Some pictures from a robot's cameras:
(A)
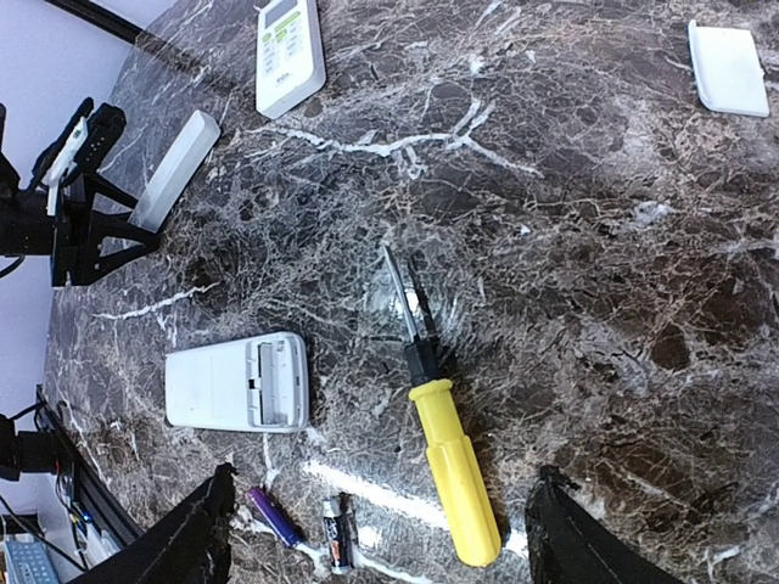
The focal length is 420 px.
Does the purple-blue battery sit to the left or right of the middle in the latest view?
Left

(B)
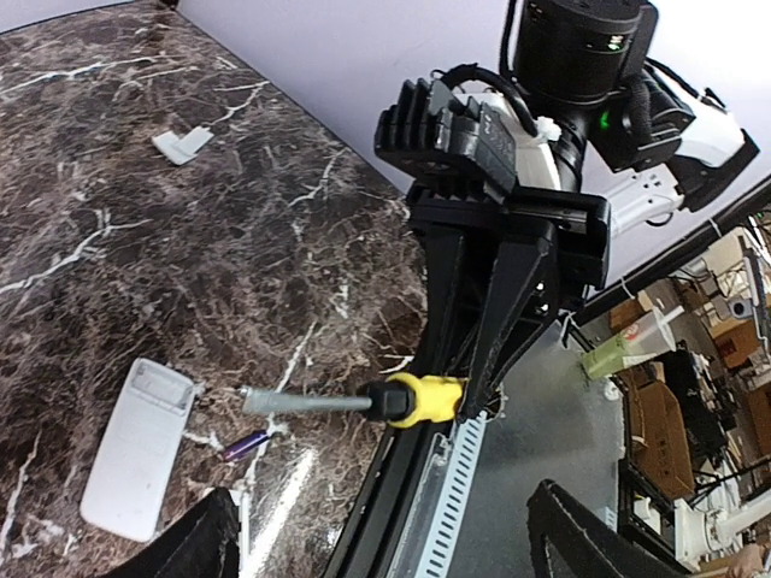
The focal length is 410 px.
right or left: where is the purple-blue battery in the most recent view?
Left

